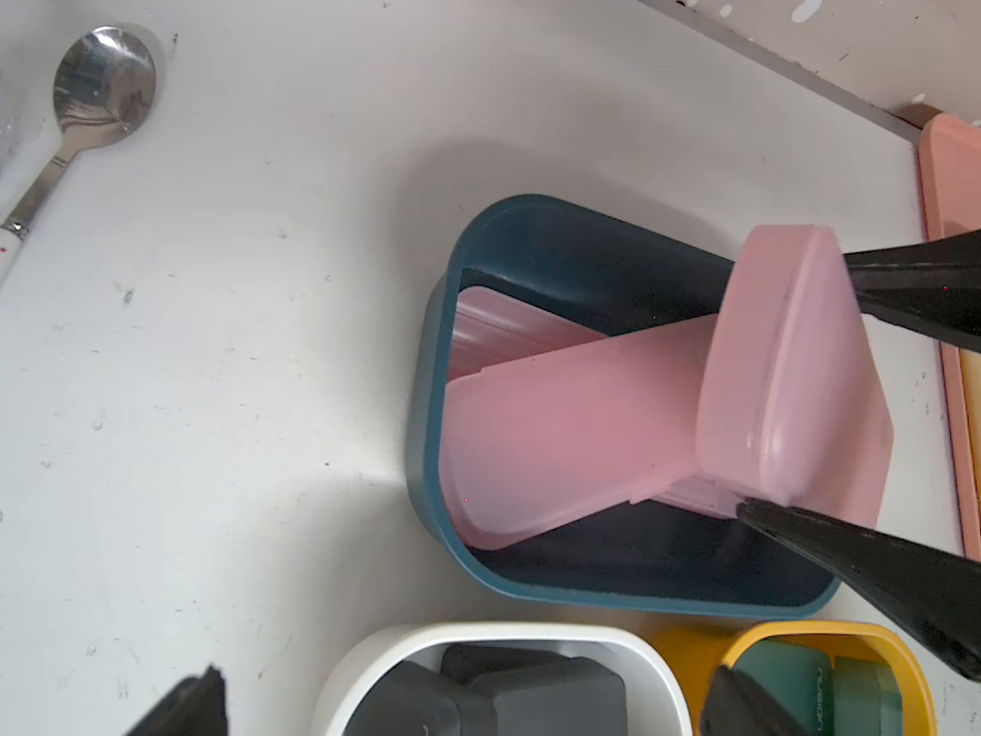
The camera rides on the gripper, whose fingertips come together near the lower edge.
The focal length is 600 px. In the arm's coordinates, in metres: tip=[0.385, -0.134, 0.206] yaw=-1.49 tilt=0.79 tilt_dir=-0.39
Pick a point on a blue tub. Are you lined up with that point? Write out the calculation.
Blue tub: at (584, 254)
Spot straight below the gripper: (286, 571)
Gap right in the image ~ 0.135 m
Gap up in the image ~ 0.145 m
Image right, in the arm's axes = (cos(yaw), sin(yaw)) = (cos(-1.49), sin(-1.49)) = (0.081, -0.997)
Image up, in the arm's axes = (-sin(yaw), cos(yaw)) = (0.997, 0.081)
Move = gap right * image right + gap up * image up = 0.135 * (0.081, -0.997) + 0.145 * (0.997, 0.081) = (0.155, -0.123) m
Goal = tip + move = (0.385, -0.134) + (0.155, -0.123) = (0.540, -0.257) m
Distance to move = sqrt(0.155**2 + (-0.123)**2) = 0.198 m
Lined up (within 0.02 m)? 0.198 >= 0.02, so no
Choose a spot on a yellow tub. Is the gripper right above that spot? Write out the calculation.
Yellow tub: at (815, 631)
Spot straight below the gripper: (286, 571)
Gap right in the image ~ 0.246 m
Gap up in the image ~ -0.032 m
Image right, in the arm's axes = (cos(yaw), sin(yaw)) = (cos(-1.49), sin(-1.49)) = (0.081, -0.997)
Image up, in the arm's axes = (-sin(yaw), cos(yaw)) = (0.997, 0.081)
Move = gap right * image right + gap up * image up = 0.246 * (0.081, -0.997) + (-0.032) * (0.997, 0.081) = (-0.012, -0.248) m
Goal = tip + move = (0.385, -0.134) + (-0.012, -0.248) = (0.373, -0.382) m
Distance to move = sqrt((-0.012)**2 + (-0.248)**2) = 0.248 m
Lined up (within 0.02 m)? 0.248 >= 0.02, so no
